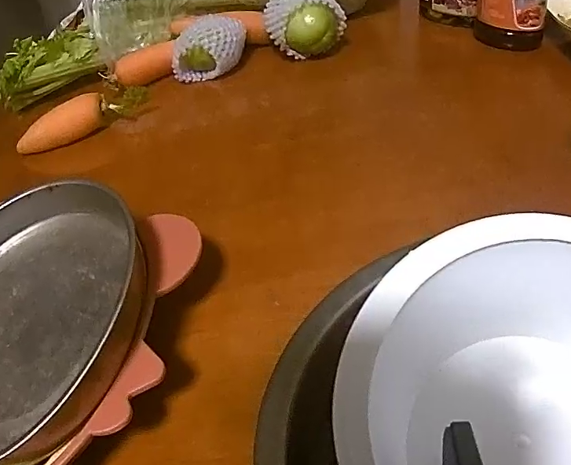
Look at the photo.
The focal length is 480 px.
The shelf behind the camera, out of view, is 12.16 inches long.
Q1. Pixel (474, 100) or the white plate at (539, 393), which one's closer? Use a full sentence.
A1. When the white plate at (539, 393) and pixel (474, 100) are compared by distance to the camera, the closer is the white plate at (539, 393).

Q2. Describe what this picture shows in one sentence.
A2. A brown wooden table holds a metal pan on a pinkish-red mat, a white bowl inside a dark round container, and carrots, leafy greens, green produce in foam nets and bottles or jars towards the back.

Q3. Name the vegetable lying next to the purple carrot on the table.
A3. The carrots are orange, not purple.

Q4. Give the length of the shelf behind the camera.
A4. 12.16 inches

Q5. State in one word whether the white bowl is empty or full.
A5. Empty

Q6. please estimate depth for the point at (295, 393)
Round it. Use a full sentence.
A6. The distance from the camera to the point at (295, 393) comes out to 12 cm.

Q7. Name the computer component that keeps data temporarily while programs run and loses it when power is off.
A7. RAM (random-access memory)

